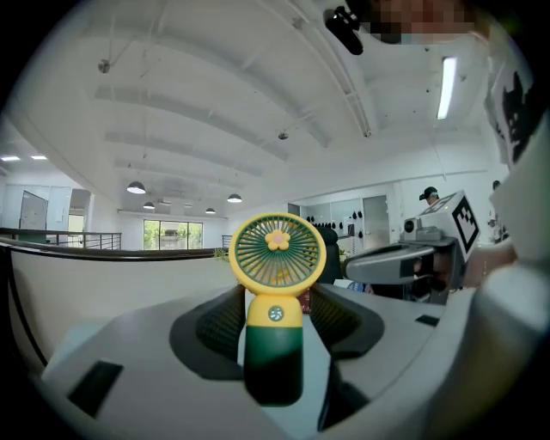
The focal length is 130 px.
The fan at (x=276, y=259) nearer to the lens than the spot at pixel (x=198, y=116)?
Yes
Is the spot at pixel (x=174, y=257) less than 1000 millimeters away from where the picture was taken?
Yes
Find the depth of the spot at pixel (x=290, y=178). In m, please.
4.050 meters
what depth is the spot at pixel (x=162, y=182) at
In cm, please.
413.0 centimeters
